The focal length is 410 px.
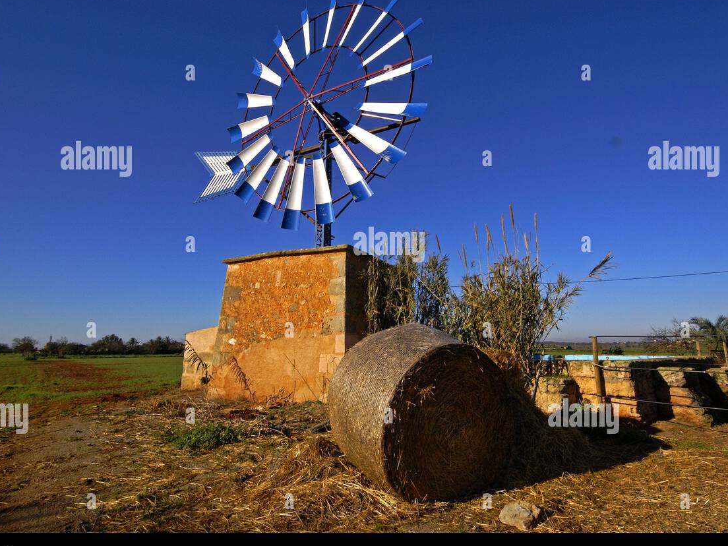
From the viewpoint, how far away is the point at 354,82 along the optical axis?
1142 centimetres

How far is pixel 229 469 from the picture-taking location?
515cm

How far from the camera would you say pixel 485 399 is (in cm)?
470

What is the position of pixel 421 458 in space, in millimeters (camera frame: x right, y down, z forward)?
(602, 1925, 4169)

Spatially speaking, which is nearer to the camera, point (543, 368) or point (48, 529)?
point (48, 529)

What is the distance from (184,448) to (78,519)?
7.76 feet

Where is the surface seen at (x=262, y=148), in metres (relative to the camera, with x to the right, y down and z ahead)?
(-2.98, -3.69, 12.26)

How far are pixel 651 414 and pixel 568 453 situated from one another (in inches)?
164

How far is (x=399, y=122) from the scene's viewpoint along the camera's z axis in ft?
34.5

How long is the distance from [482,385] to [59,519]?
432cm

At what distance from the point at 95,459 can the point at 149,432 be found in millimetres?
1450

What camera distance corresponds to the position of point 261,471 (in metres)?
4.95

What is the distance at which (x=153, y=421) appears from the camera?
818 centimetres

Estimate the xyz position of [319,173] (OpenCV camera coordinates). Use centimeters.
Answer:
(-119, -275, 1127)

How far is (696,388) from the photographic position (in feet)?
28.9

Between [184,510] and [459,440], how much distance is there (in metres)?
2.84

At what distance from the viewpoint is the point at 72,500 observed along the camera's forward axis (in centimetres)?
428

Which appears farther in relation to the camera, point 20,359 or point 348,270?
point 20,359

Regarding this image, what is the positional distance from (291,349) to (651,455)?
23.0 feet

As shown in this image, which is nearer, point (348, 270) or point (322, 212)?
point (348, 270)

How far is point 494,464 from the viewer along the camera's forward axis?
4.75m
